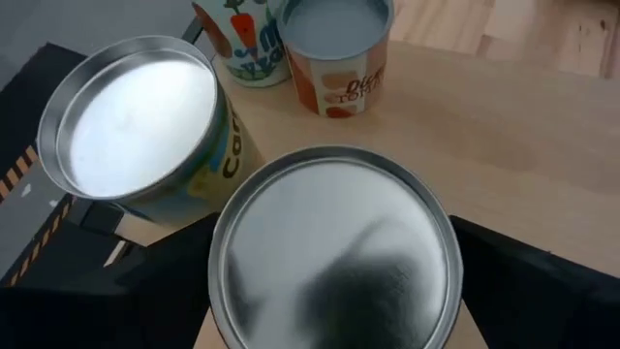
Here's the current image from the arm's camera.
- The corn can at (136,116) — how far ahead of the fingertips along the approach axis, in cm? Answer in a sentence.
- Along the tool axis, the corn can at (136,116) sits beyond the tool tip by 1.4cm.
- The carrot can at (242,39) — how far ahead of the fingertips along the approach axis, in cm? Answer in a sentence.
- Along the tool axis, the carrot can at (242,39) sits beyond the tool tip by 10.9cm.
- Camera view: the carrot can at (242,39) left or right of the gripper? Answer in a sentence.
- For alignment with the carrot can at (242,39), the direction of travel is left.
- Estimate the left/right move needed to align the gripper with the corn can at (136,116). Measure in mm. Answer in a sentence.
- The left-right offset of the corn can at (136,116) with respect to the end effector is 73mm to the left.
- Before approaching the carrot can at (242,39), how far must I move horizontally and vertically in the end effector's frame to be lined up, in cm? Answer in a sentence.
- The alignment correction needed for the carrot can at (242,39) in gripper coordinates is 5.2cm to the left and 6.9cm up.
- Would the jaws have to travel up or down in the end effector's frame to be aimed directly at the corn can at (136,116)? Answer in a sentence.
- In the gripper's frame, the vertical direction toward the corn can at (136,116) is up.
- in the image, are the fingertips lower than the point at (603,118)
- Yes.
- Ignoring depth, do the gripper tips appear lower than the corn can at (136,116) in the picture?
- Yes.
